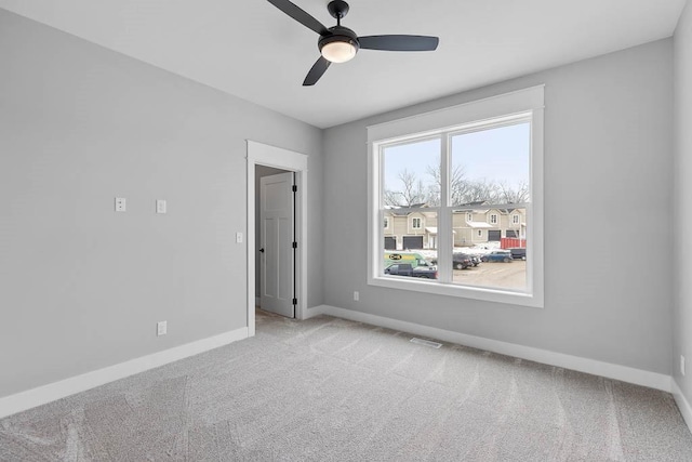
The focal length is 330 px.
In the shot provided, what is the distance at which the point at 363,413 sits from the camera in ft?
7.44

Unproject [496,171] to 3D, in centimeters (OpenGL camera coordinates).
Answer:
(159, 63, -349)

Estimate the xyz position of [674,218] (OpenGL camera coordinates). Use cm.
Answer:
(246, 10, -248)

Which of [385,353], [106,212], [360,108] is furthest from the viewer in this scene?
[360,108]

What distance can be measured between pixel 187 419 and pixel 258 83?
3.00m

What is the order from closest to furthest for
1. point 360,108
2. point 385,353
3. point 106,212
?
point 106,212 → point 385,353 → point 360,108

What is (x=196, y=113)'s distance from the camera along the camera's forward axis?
335cm

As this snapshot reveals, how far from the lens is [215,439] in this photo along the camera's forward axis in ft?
6.49

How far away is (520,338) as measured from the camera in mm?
3225

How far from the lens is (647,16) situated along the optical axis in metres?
2.30

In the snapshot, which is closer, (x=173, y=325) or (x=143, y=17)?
(x=143, y=17)

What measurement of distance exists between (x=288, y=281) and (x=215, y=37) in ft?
10.2

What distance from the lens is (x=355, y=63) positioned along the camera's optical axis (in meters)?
2.96

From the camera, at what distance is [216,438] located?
199 centimetres

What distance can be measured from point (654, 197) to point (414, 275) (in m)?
2.34

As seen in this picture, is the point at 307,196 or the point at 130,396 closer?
the point at 130,396

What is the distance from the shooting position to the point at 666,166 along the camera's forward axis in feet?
8.34

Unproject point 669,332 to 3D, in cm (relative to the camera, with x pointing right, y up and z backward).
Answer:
(249, -78, -255)

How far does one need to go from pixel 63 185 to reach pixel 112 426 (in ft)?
5.75

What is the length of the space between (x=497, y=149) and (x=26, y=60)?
4.03 m

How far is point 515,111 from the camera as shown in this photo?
3221mm

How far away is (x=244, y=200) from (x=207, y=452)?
8.37ft

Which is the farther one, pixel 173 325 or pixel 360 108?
pixel 360 108
